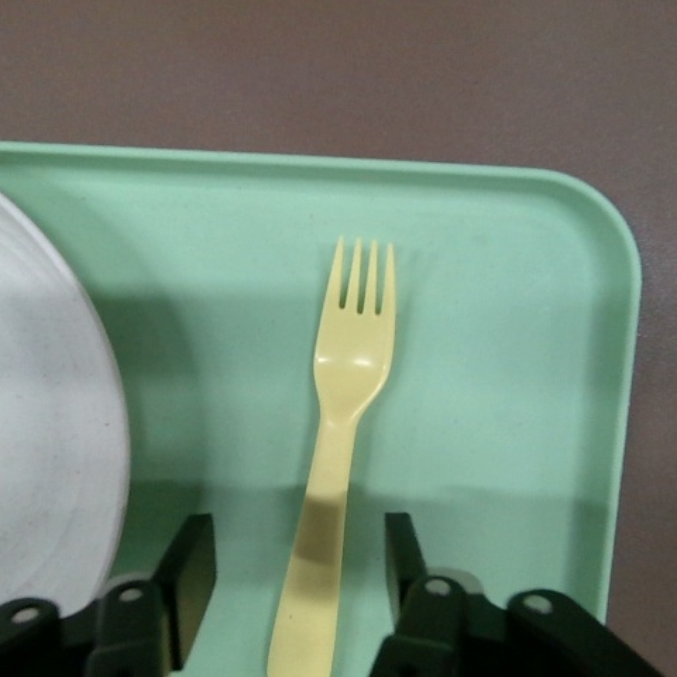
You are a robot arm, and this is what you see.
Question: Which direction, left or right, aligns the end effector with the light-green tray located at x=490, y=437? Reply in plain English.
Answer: Looks like right.

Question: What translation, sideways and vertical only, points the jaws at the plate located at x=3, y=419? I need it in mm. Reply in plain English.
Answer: 104mm to the left and 29mm up in the tool frame.

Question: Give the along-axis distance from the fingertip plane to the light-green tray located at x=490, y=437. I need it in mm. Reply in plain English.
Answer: The light-green tray located at x=490, y=437: 19mm.

